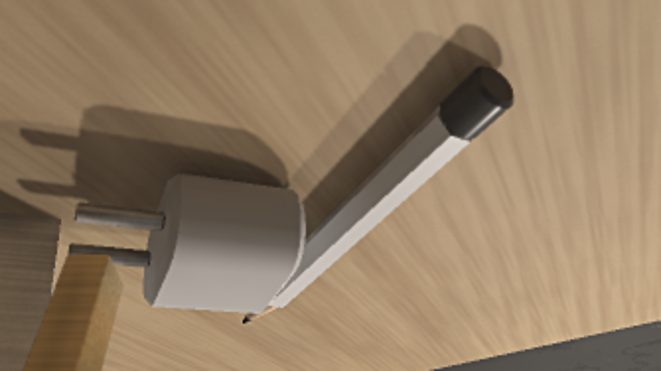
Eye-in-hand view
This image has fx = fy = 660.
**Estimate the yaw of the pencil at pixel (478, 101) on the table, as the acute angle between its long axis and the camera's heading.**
32 degrees

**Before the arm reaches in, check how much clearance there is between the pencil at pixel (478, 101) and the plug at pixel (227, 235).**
0.8 cm

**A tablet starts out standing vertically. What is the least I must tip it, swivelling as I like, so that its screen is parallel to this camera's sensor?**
33 degrees

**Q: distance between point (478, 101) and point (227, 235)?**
6.1 cm

